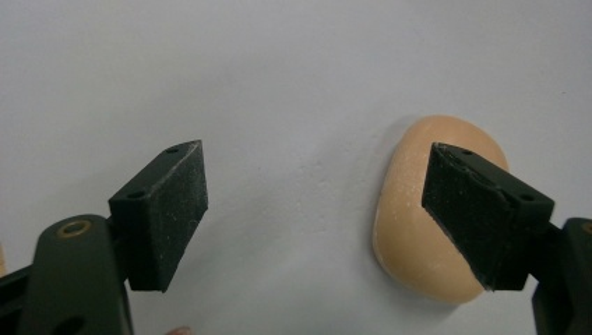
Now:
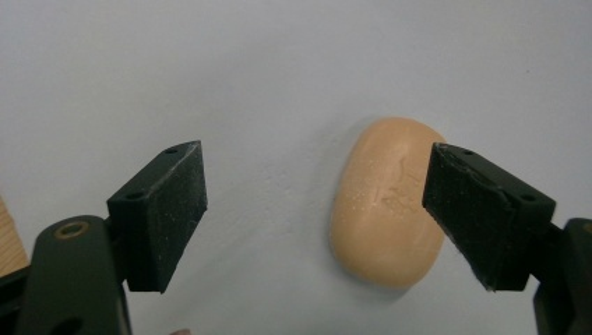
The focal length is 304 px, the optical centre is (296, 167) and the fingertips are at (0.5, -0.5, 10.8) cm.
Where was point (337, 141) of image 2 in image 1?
[376, 137]
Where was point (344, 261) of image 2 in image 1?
[393, 266]
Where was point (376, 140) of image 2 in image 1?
[423, 137]
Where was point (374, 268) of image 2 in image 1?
[431, 276]
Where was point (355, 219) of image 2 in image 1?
[409, 217]
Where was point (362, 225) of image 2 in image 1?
[417, 224]
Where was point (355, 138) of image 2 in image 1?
[399, 135]
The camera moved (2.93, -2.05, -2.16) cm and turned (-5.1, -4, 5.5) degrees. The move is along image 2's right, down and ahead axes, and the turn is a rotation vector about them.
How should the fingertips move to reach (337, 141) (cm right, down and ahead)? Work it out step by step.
In image 1: (376, 137)
Lens distortion: small
Corrected for the turn = (376, 137) rotated by (5.1, 4, -5.5) degrees = (396, 100)
Parallax in x = 396 − 337 = 59 px
Pixels from centre = 396 − 296 = 100 px
Depth = (focal length × move right − pixels from centre × move ahead) ÷ parallax = (304 × 2.93 − 100 × (-2.16)) ÷ 59 = (890.72 − (-216)) ÷ 59 = 1106.72 ÷ 59 = 18.8 cm
Right of the camera = (x − centre x) × depth ÷ focal length = (337 − 296) × 18.8 ÷ 304 = 2.5 cm
Down from the camera = (y − centre y) × depth ÷ focal length = (141 − 167) × 18.8 ÷ 304 = -1.6 cm
From the fingertips = (right, down, depth) − fingertips = (2.5, -1.6, 18.8) − (0.5, -0.5, 10.8) = (2.0, -1.1, 8.0) cm
Between the fingers? no
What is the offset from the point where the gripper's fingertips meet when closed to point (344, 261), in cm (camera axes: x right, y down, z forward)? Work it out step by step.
In image 1: (393, 266)
Lens distortion: small
Corrected for the turn = (393, 266) rotated by (5.1, 4, -5.5) degrees = (422, 228)
Parallax in x = 422 − 344 = 78 px
Pixels from centre = 422 − 296 = 126 px
Depth = (focal length × move right − pixels from centre × move ahead) ÷ parallax = (304 × 2.93 − 126 × (-2.16)) ÷ 78 = (890.72 − (-272.16)) ÷ 78 = 1162.88 ÷ 78 = 14.9 cm
Right of the camera = (x − centre x) × depth ÷ focal length = (344 − 296) × 14.9 ÷ 304 = 2.4 cm
Down from the camera = (y − centre y) × depth ÷ focal length = (261 − 167) × 14.9 ÷ 304 = 4.6 cm
From the fingertips = (right, down, depth) − fingertips = (2.4, 4.6, 14.9) − (0.5, -0.5, 10.8) = (1.9, 5.1, 4.1) cm
Between the fingers? no
